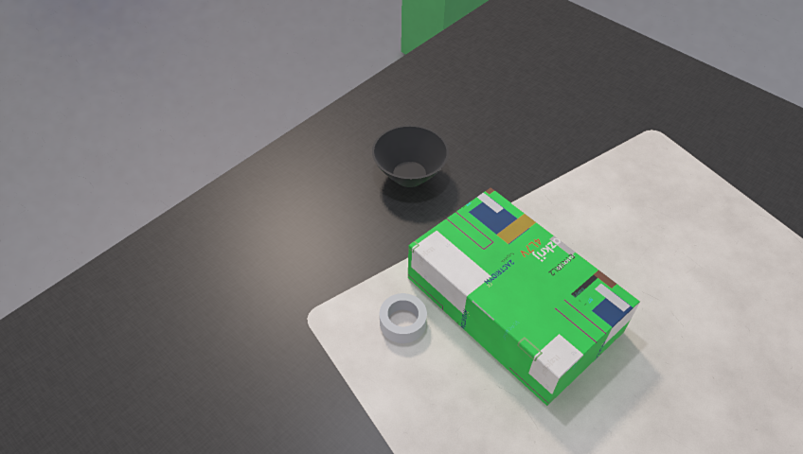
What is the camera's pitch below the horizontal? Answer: 51 degrees
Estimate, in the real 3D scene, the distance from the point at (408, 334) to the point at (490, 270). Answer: 10.5 centimetres
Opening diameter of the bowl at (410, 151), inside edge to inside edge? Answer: 8.7 centimetres
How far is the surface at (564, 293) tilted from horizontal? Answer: 0 degrees
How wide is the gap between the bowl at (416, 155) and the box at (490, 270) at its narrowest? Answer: 6.8 centimetres
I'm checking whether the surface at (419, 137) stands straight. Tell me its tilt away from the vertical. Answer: 30 degrees
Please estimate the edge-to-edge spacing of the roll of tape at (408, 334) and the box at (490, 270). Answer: 1.7 centimetres
